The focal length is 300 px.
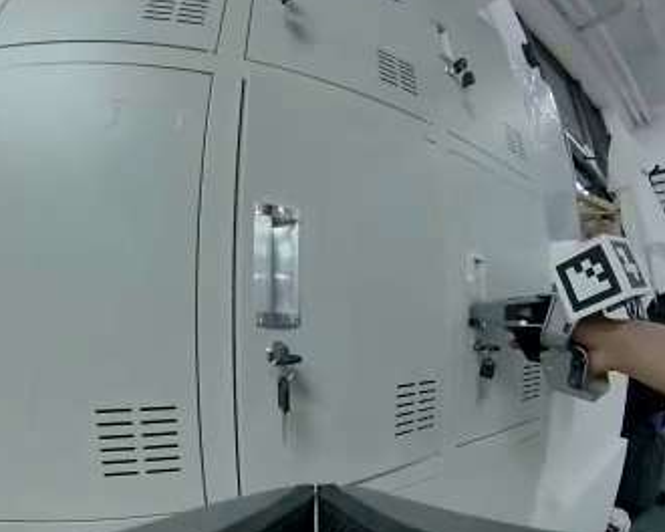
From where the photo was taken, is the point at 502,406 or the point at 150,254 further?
the point at 502,406

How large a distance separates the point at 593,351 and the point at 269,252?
0.353 metres

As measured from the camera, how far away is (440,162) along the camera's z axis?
16.57 inches

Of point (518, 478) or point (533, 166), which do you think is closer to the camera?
point (518, 478)

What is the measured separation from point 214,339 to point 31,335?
152mm

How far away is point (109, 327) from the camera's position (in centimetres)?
20.2

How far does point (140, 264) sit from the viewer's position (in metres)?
0.223

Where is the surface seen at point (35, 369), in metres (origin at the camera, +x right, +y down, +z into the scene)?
(-0.231, 0.067, 0.165)

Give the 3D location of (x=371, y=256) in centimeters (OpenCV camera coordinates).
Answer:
(4.2, -1.0, 33.1)

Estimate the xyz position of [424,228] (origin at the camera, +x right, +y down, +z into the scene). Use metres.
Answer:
(0.113, -0.048, 0.379)

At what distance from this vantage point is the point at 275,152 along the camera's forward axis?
0.986ft

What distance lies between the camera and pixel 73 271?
0.197m

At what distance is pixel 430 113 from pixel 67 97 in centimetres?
43.7

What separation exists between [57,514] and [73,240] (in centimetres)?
23.2

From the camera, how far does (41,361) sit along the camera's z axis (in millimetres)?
169

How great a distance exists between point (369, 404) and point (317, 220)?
19.8cm

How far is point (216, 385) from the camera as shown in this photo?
231mm

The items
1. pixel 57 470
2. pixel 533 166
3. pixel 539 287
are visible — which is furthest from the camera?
pixel 533 166

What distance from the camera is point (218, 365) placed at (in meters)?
0.236

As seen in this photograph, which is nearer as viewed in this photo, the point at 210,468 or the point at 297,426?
the point at 210,468

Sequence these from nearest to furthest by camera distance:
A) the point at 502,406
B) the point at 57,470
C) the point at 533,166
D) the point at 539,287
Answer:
1. the point at 57,470
2. the point at 502,406
3. the point at 539,287
4. the point at 533,166

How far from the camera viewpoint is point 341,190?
32.9 cm

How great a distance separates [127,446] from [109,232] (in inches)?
6.95
